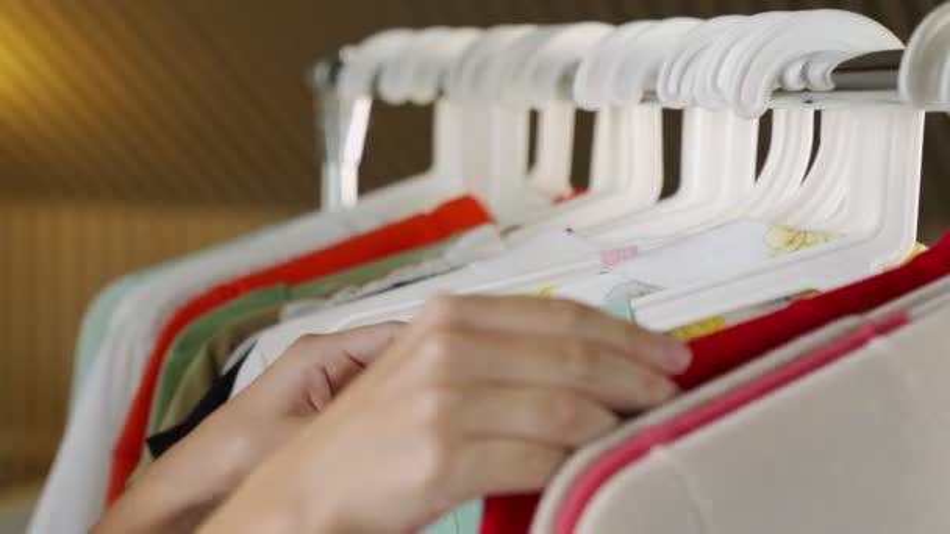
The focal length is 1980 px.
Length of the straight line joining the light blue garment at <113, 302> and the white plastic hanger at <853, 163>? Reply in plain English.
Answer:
Estimated: 62 centimetres.
